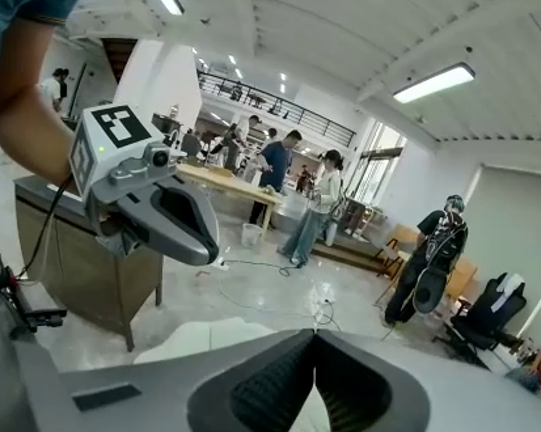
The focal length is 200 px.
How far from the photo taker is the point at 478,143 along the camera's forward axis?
2.000m

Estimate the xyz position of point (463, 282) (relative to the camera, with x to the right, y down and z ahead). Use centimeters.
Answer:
(247.9, 84.1, 172.0)

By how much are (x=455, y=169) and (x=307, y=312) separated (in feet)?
11.121

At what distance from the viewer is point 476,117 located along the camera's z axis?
1.634 meters

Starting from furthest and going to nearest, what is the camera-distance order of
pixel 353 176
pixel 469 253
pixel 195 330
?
pixel 353 176
pixel 469 253
pixel 195 330

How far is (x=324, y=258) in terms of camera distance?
119.66 inches

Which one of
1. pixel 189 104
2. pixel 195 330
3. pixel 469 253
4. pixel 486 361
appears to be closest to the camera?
pixel 195 330

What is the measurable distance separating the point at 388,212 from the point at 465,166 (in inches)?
76.89

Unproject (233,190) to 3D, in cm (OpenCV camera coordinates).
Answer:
(-41.8, -29.0, 229.8)

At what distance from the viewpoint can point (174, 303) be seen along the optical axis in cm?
140.3

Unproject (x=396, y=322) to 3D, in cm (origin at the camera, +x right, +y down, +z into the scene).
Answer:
(135.2, 119.0, 170.2)

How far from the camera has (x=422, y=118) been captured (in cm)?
216.5

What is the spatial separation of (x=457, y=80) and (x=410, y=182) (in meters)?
2.862

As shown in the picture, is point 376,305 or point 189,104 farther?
point 189,104

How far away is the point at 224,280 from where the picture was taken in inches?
72.33

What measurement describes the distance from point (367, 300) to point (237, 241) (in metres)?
1.880

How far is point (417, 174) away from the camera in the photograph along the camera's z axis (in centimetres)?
338.9

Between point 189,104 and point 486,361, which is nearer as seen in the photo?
point 486,361

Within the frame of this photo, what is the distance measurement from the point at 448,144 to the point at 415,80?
1730 mm

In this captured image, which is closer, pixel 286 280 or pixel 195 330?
pixel 195 330

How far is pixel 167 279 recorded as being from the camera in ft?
5.288

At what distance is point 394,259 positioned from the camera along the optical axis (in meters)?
2.821

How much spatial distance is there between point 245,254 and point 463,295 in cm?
306.2
